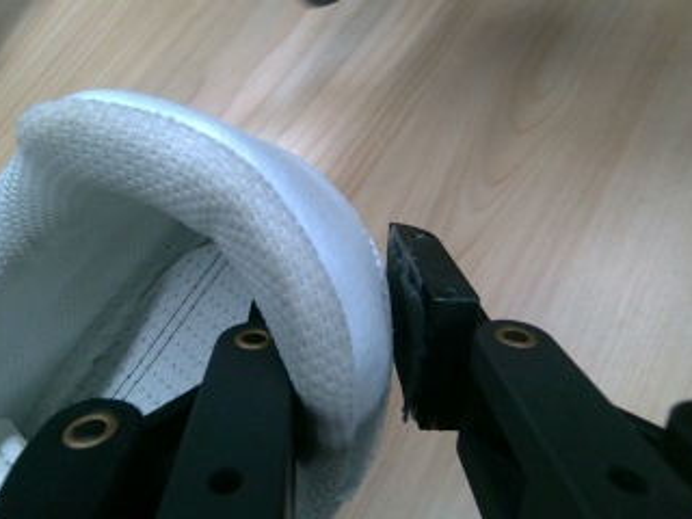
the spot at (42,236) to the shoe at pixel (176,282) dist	5 cm
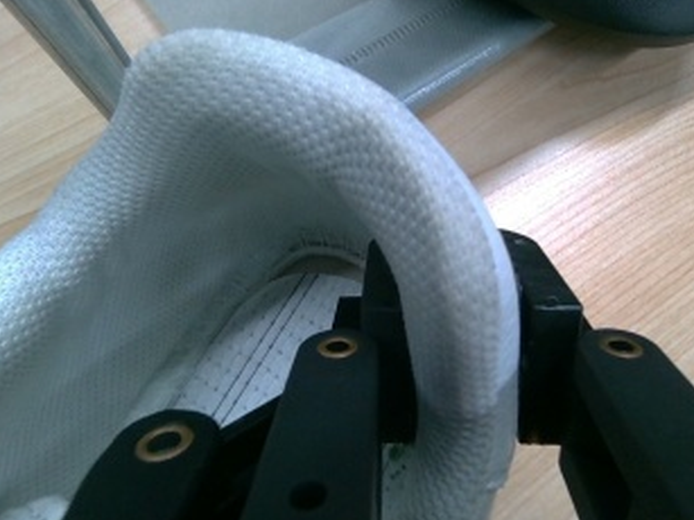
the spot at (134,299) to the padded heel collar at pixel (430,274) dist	7 cm
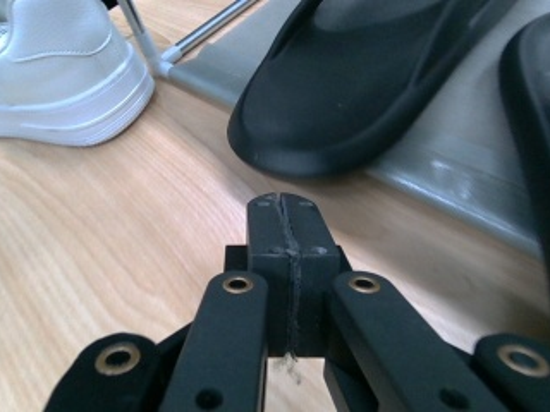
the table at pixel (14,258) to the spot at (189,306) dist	12 cm
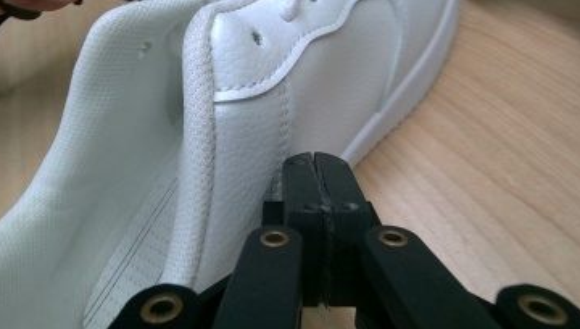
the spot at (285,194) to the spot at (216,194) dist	2 cm
